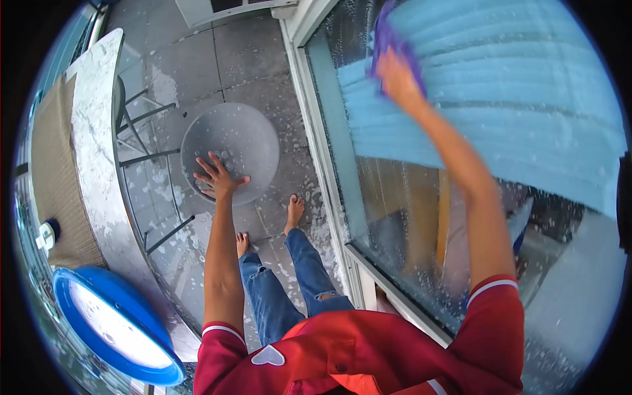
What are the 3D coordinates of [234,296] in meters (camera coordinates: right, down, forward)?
(-0.135, 0.140, 0.255)

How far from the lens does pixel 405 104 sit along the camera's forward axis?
1.156 feet

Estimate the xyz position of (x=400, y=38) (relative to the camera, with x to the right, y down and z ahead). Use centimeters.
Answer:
(16.2, -35.1, 30.3)

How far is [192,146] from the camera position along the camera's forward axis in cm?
43.3

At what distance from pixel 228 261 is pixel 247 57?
95.0cm

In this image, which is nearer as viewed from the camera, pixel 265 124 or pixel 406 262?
pixel 265 124

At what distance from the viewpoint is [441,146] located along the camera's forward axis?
0.919ft

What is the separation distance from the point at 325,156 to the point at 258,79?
50.6 cm

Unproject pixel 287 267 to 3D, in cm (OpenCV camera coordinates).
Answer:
(-22.0, 38.0, 113.5)

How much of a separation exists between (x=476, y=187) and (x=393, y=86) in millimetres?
284

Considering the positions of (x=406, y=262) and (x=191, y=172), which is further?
(x=406, y=262)

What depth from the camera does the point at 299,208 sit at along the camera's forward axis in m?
1.033

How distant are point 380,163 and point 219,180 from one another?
455 millimetres

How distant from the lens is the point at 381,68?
39.6 cm

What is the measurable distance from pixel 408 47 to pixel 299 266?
73.6 cm

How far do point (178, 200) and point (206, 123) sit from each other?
0.585 m

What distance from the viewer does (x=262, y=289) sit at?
24.35 inches

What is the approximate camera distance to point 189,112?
70.9cm

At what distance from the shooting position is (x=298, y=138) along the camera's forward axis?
0.956 m

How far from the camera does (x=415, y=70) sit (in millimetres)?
309
